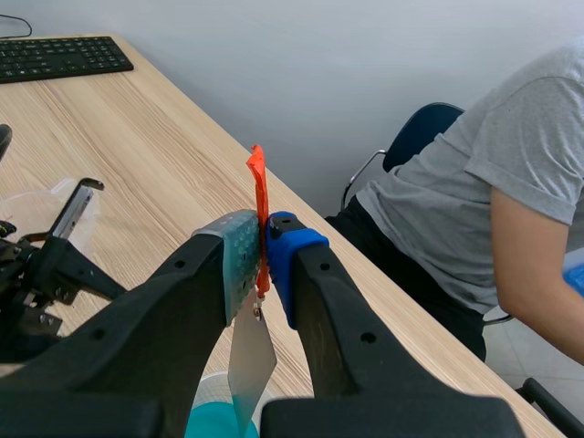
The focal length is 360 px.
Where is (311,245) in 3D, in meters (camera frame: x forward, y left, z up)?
(0.103, -0.004, -0.008)

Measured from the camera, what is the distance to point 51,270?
0.674 ft

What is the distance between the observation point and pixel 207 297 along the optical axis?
9.4 centimetres

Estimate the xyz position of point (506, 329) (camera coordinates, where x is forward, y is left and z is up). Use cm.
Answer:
(150.6, -89.2, -48.1)

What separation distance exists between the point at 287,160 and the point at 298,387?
761 mm

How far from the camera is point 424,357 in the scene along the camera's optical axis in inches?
18.02

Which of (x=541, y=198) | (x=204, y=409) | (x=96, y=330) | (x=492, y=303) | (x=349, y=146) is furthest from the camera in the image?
(x=349, y=146)

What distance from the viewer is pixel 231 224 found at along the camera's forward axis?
0.368 feet

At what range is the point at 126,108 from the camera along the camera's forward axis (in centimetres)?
63.5

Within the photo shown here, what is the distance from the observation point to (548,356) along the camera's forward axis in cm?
146.5

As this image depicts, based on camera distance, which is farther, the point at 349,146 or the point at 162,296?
the point at 349,146

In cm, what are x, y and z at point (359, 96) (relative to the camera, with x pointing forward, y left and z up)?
(92.3, -16.1, 31.3)

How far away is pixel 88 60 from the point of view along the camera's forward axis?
2.234 feet

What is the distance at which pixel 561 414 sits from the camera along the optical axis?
1102 mm

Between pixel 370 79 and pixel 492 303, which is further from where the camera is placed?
pixel 370 79

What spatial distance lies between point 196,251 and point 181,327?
0.020 metres

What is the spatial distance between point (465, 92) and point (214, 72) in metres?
0.642

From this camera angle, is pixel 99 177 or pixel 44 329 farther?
pixel 99 177

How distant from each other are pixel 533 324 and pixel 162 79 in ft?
2.627

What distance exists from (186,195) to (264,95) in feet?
1.566

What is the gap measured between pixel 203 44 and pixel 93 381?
2.935 feet

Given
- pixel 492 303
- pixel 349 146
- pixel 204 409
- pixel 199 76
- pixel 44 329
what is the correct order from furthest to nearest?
pixel 349 146 → pixel 199 76 → pixel 492 303 → pixel 204 409 → pixel 44 329

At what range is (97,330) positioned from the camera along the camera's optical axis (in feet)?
0.211
